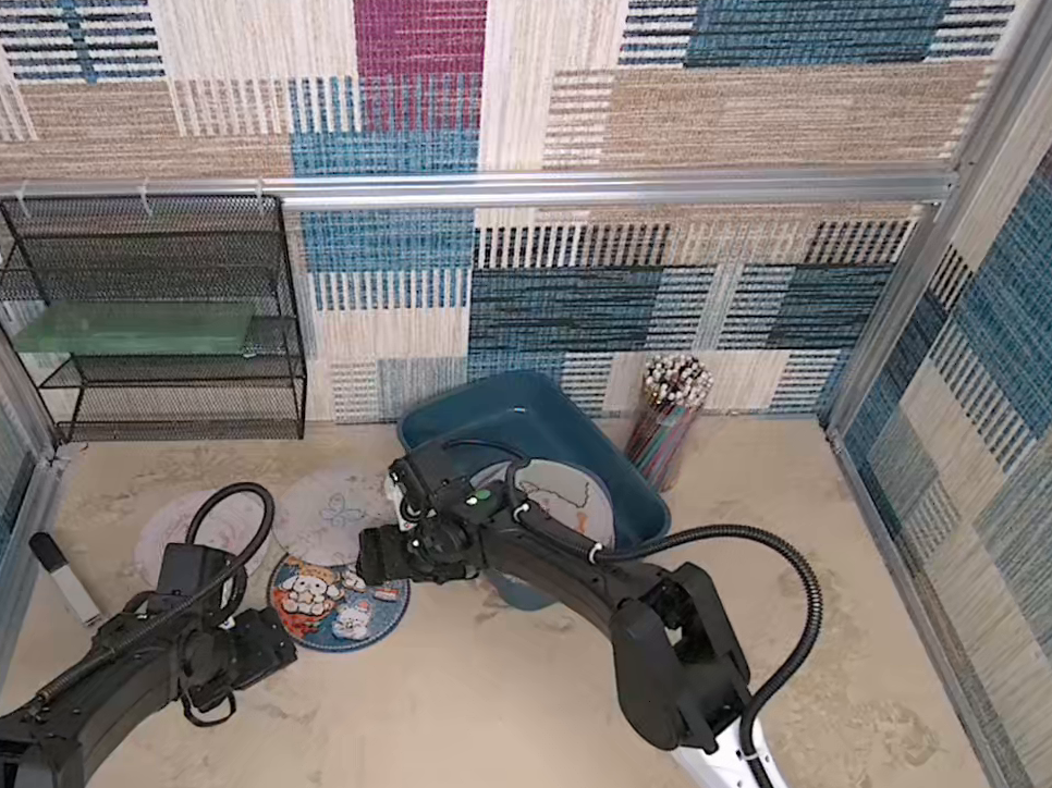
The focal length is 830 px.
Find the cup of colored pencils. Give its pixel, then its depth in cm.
(676, 384), 102.7 cm
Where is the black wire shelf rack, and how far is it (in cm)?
(143, 323), 102.7 cm
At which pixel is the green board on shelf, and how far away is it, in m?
(68, 329), 1.002 m
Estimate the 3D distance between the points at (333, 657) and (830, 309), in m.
0.817
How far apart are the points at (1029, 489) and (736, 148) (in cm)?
49.4
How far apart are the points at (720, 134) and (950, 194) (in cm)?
28.4
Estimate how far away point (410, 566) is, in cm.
95.1
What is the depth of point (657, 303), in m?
1.123
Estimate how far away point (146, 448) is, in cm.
120.7
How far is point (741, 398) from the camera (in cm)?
125.5
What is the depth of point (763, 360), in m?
1.197
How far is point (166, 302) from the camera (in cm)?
109.8
